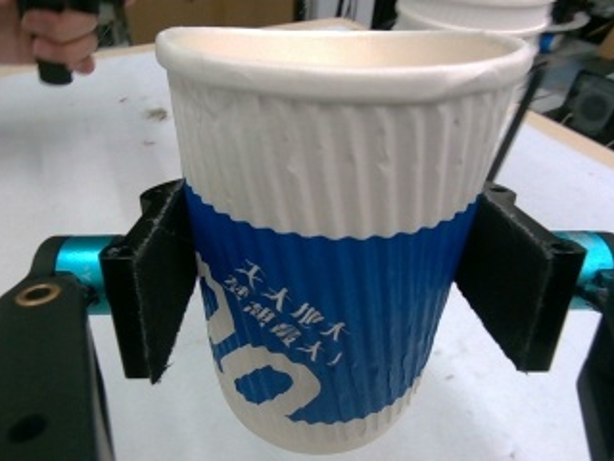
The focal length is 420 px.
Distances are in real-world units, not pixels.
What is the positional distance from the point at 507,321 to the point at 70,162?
364 millimetres

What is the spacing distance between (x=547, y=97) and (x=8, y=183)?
73.81 inches

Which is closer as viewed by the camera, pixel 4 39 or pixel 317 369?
pixel 317 369

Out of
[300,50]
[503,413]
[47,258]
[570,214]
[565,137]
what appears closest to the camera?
[47,258]

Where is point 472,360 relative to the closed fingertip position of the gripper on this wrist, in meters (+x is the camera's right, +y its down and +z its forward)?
(0.086, 0.065, 0.119)

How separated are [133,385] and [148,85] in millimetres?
364

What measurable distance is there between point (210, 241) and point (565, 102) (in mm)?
1678

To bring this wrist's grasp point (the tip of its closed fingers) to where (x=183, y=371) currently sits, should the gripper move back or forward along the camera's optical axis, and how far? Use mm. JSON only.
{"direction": "forward", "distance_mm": 102}

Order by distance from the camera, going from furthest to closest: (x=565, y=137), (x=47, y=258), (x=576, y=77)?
(x=576, y=77), (x=565, y=137), (x=47, y=258)

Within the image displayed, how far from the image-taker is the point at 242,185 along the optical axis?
0.068 m

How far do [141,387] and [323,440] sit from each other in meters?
0.141

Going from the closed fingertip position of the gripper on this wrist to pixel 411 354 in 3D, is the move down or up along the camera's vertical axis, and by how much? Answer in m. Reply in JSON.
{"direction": "down", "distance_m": 0.021}

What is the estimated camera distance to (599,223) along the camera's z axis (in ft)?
1.072

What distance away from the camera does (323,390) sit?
8.9 cm

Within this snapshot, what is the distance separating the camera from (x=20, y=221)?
28.9 centimetres

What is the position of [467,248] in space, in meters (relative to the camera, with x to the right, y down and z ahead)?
(0.038, 0.004, 0.101)

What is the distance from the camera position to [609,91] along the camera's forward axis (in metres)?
1.315

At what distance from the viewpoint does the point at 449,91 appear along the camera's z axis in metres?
0.058

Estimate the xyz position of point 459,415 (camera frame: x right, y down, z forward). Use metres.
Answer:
(0.075, 0.091, 0.208)

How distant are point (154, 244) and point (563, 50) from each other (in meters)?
3.134

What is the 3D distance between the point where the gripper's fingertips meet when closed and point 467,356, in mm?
159

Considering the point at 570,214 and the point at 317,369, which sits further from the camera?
the point at 570,214

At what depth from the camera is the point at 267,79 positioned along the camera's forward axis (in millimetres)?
56

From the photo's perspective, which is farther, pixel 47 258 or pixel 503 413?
pixel 503 413

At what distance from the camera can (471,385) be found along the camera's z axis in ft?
0.722

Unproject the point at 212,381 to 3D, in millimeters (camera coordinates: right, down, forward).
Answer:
(-49, 77, 212)

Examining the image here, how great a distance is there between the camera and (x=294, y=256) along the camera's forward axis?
0.072 meters
